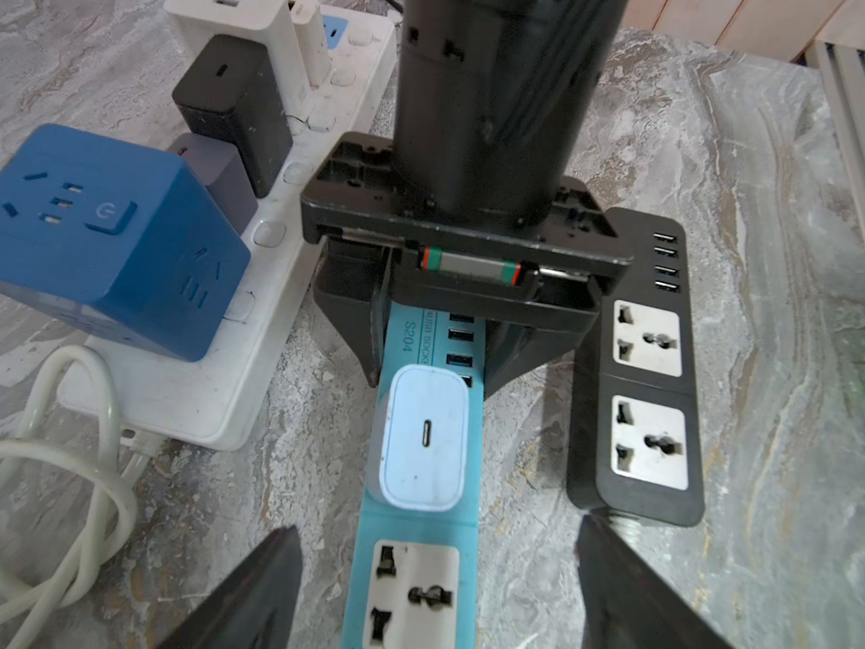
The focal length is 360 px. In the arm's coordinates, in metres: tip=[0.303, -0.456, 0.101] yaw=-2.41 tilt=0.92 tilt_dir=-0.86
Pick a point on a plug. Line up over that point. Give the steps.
Plug: at (423, 438)
Spot straight below the gripper: (435, 532)
Offset right in the image: about -0.004 m
Offset up in the image: about 0.028 m
Image right, in the arm's axes = (cos(yaw), sin(yaw)) = (cos(-2.41), sin(-2.41)) = (-0.744, -0.668)
Image up, in the arm's axes = (-sin(yaw), cos(yaw)) = (0.668, -0.744)
Move = offset right * image right + offset up * image up = -0.004 * (-0.744, -0.668) + 0.028 * (0.668, -0.744) = (0.022, -0.018) m
Goal = tip + move = (0.303, -0.456) + (0.022, -0.018) = (0.325, -0.474) m
Length of the move = sqrt(0.022^2 + (-0.018)^2) = 0.028 m
Lined up before the move (within 0.02 m)? 0.028 >= 0.02, so no
